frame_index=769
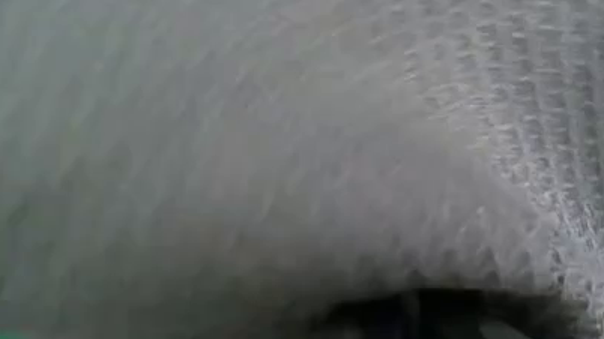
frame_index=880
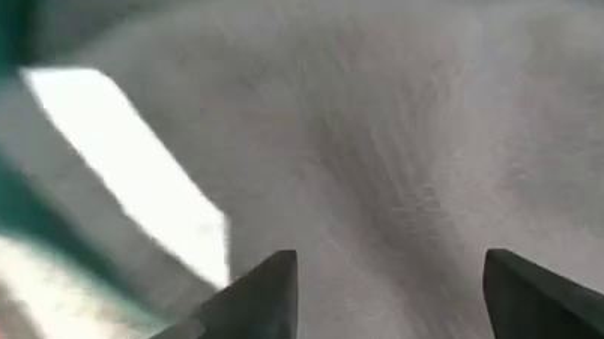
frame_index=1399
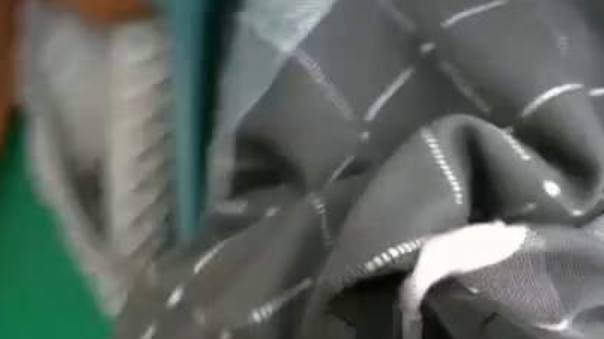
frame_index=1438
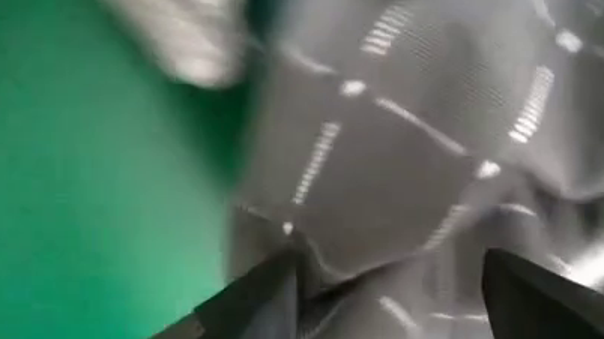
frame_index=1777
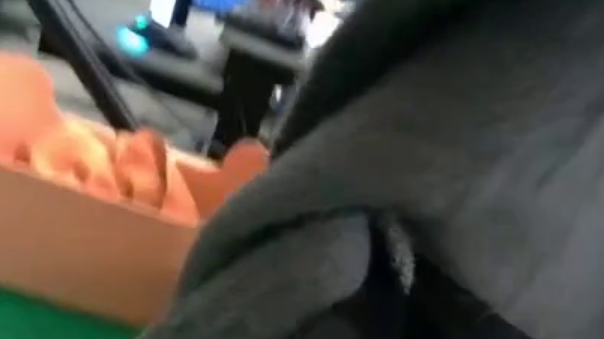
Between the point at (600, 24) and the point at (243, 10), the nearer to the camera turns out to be the point at (600, 24).
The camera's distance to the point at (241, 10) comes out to 85.6 cm.
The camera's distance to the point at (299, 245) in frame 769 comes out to 7.8 cm.
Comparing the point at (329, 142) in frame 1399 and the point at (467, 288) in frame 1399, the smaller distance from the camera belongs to the point at (467, 288) in frame 1399.
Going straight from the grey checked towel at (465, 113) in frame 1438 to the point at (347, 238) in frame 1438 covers 4.0 cm.
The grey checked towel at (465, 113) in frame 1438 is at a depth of 10.5 cm.
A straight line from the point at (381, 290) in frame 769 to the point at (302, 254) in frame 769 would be 1.4 cm long.
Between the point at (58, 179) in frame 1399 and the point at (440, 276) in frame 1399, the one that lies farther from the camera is the point at (58, 179) in frame 1399.
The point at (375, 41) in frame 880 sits 14.2 cm from the camera.
